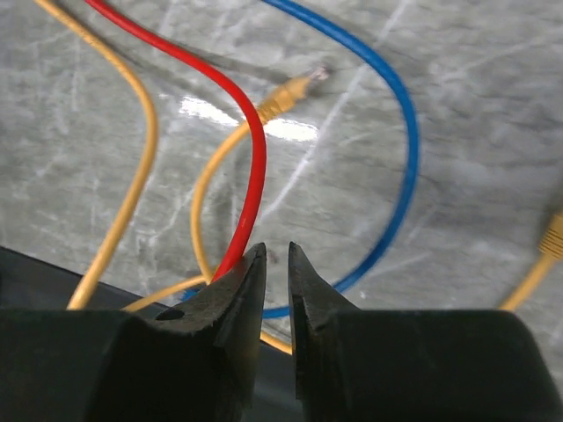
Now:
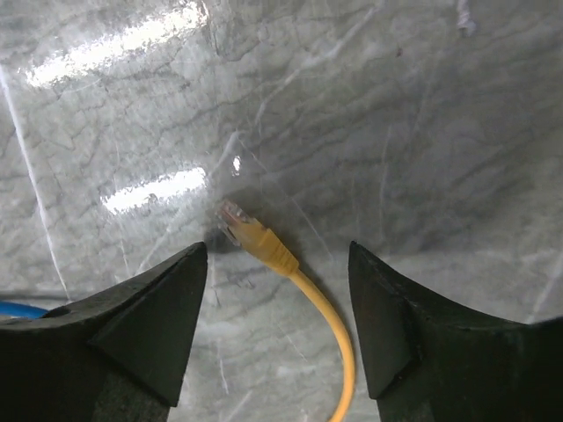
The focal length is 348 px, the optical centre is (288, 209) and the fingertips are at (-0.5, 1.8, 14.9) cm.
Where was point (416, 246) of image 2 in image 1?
out of view
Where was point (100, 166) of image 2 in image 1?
out of view
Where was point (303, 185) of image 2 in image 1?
out of view
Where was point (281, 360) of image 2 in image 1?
[490, 235]
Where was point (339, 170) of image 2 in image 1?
out of view
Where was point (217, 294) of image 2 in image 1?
[509, 132]
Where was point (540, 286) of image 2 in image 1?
out of view
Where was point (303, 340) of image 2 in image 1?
[533, 224]
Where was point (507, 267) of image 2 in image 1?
out of view
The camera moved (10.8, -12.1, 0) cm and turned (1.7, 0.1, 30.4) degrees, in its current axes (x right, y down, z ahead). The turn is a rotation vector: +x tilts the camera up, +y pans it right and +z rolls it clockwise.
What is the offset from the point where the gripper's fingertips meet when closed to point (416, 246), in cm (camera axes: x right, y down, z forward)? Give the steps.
Same point in image 1: out of view, so can't triangulate
Depth by eye ≈ 14.9 cm
Right of the camera = (x - centre x) · depth / focal length = (416 - 288) · 14.9 / 348 = 5.5 cm
Down from the camera = (y - centre y) · depth / focal length = (246 - 209) · 14.9 / 348 = 1.6 cm
From the fingertips = (right, down, depth) - fingertips = (5.5, 1.6, 14.9) - (-0.5, 1.8, 14.9) = (6.0, -0.2, 0.0) cm
Between the fingers? no
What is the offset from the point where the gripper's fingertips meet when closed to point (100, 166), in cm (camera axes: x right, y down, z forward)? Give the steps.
Same point in image 1: out of view, so can't triangulate
Depth by eye ≈ 13.7 cm
Right of the camera = (x - centre x) · depth / focal length = (100 - 288) · 13.7 / 348 = -7.4 cm
Down from the camera = (y - centre y) · depth / focal length = (166 - 209) · 13.7 / 348 = -1.7 cm
From the fingertips = (right, down, depth) - fingertips = (-7.4, -1.7, 13.7) - (-0.5, 1.8, 14.9) = (-6.9, -3.5, -1.2) cm
Between the fingers? no
